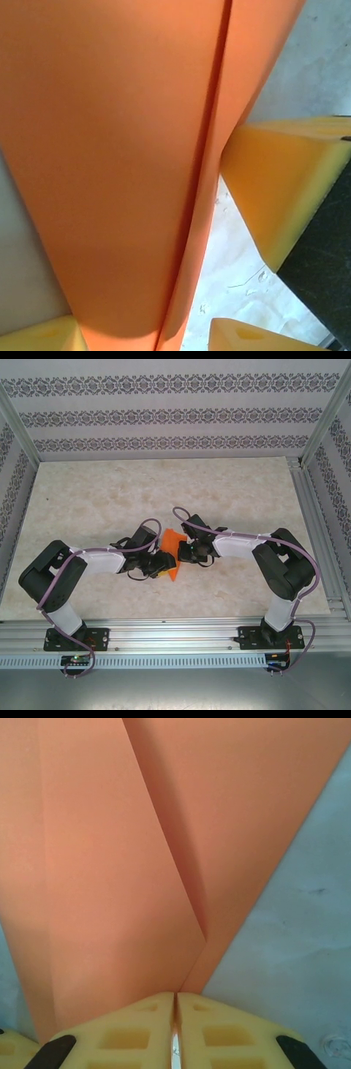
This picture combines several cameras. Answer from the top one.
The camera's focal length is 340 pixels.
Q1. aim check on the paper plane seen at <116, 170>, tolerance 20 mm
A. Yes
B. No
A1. B

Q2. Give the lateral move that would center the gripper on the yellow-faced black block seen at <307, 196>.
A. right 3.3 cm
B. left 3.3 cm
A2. A

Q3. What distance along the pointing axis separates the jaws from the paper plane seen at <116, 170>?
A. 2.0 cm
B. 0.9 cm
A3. B

